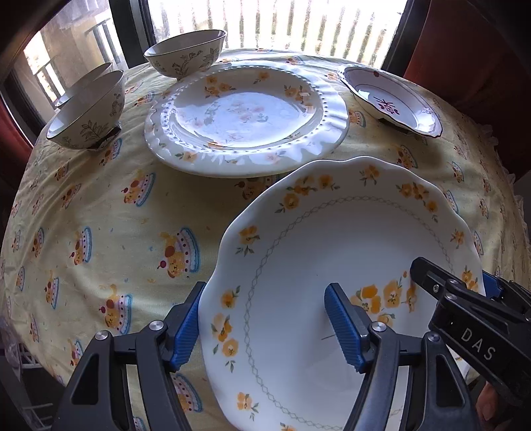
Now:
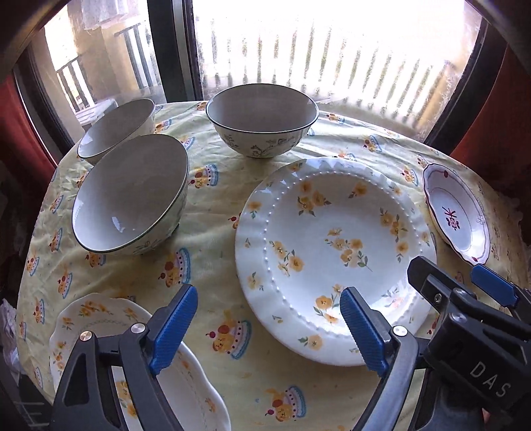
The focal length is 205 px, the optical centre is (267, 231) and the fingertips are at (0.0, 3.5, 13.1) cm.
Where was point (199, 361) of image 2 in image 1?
[111, 215]
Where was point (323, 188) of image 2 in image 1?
[228, 79]
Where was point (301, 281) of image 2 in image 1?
[198, 132]
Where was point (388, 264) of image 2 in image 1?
[291, 119]
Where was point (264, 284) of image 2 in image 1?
[158, 128]
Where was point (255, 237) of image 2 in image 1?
[161, 107]
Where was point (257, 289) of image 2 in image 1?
[152, 132]
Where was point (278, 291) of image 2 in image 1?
[169, 129]
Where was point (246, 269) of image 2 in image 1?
[149, 123]
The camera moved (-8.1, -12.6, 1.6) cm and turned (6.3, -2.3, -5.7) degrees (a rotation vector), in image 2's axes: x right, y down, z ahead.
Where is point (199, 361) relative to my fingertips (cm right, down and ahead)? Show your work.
Same point in image 1: (111, 215)
Lens distortion: too large to triangulate
Depth ≈ 14.4 cm
Right of the camera ≈ -5.9 cm
Down from the camera ≈ 11.2 cm
Offset = (right, down, depth) − fingertips = (-5.9, 11.2, 14.4) − (0.0, 3.5, 13.1) = (-5.9, 7.7, 1.3) cm
Is that point where the fingertips would close? no
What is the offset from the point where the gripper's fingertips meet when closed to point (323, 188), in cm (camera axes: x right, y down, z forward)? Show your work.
Same point in image 1: (228, 79)
Lens distortion: too large to triangulate
Depth ≈ 20.6 cm
Right of the camera ≈ 5.8 cm
Down from the camera ≈ -4.6 cm
Offset = (right, down, depth) − fingertips = (5.8, -4.6, 20.6) − (0.0, 3.5, 13.1) = (5.8, -8.1, 7.5) cm
Is that point where the fingertips would close? no
